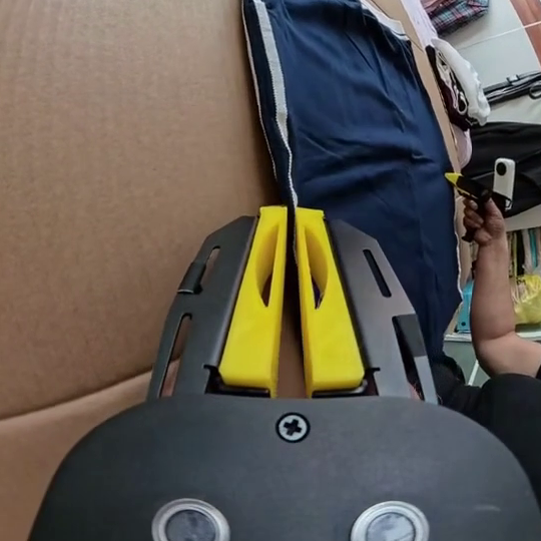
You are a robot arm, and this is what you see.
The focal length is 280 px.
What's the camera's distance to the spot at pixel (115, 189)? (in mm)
About 157 mm.

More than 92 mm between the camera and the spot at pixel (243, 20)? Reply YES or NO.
YES.

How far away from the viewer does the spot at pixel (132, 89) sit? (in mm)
About 157 mm.

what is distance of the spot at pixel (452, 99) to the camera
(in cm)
About 93 cm.

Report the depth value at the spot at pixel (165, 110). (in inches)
About 7 in.

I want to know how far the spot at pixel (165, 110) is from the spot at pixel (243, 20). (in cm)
About 15 cm.

